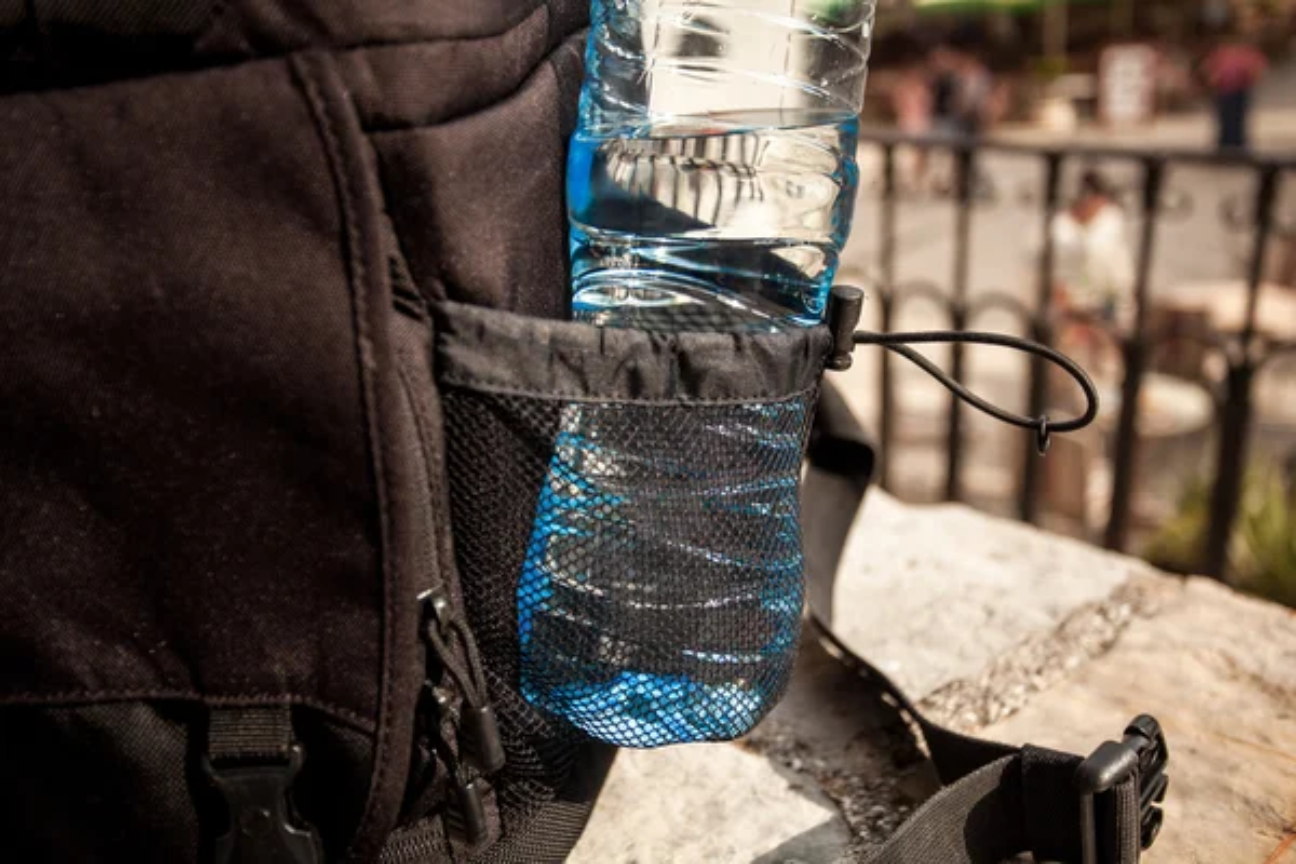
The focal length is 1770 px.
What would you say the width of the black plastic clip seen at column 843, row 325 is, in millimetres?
9 mm
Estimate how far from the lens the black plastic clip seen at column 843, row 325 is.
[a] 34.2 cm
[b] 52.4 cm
b
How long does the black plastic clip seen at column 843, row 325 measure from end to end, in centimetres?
2.5 cm
